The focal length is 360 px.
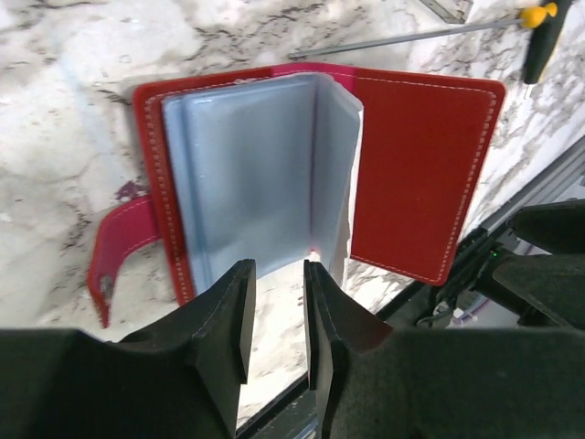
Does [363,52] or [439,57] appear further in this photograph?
[439,57]

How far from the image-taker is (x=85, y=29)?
10.7 cm

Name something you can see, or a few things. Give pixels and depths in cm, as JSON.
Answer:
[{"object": "small dark-red folding card holder", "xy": [420, 175], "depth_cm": 16.2}]

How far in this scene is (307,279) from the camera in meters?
0.123

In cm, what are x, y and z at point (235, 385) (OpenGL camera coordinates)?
(-1.7, -4.6, -10.1)

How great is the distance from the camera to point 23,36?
9.9cm

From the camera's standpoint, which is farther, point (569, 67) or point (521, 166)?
point (521, 166)

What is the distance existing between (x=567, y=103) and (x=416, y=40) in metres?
0.313

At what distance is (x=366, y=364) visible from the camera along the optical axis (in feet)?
0.138

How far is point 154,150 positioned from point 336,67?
0.083 meters

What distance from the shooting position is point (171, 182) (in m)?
0.137

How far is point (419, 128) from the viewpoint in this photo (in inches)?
5.98

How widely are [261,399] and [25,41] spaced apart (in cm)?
25.4

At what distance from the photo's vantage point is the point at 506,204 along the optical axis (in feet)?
1.409

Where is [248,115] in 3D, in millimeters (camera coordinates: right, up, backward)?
(-19, 42, -140)

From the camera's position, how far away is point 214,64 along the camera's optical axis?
135 mm

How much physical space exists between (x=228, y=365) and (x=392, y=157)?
0.116 meters

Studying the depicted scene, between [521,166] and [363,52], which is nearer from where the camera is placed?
[363,52]
